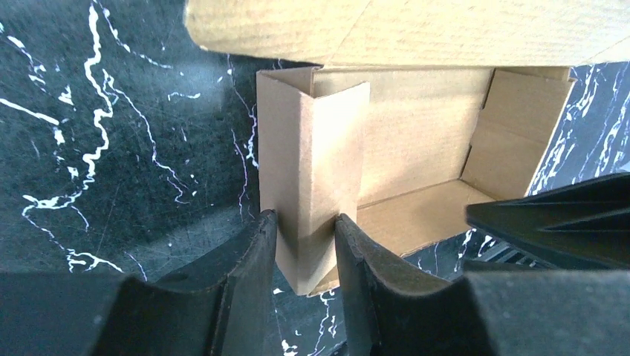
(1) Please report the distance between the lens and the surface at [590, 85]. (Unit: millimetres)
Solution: 320 mm
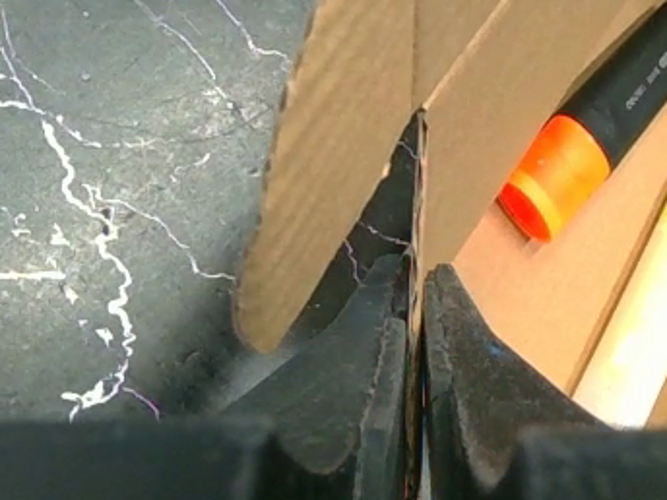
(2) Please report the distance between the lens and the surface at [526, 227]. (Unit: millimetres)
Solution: 256 mm
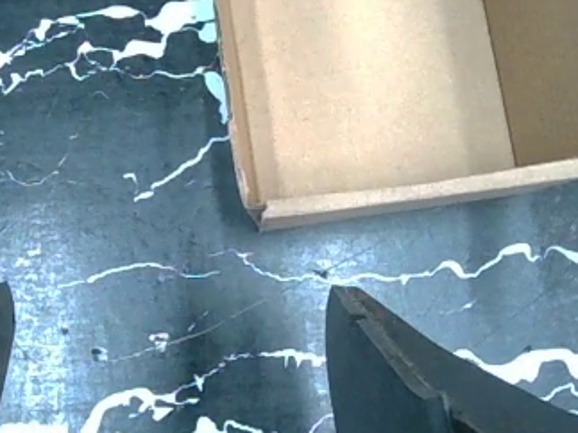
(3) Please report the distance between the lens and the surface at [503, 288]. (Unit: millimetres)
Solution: 266 mm
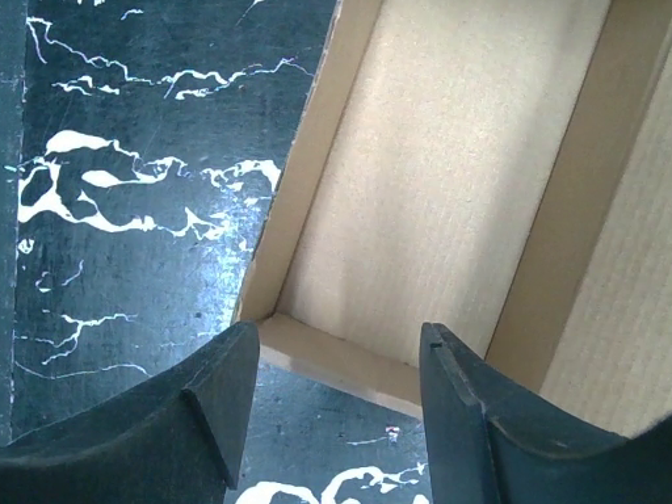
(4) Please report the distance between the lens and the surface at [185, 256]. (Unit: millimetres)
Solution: 239 mm
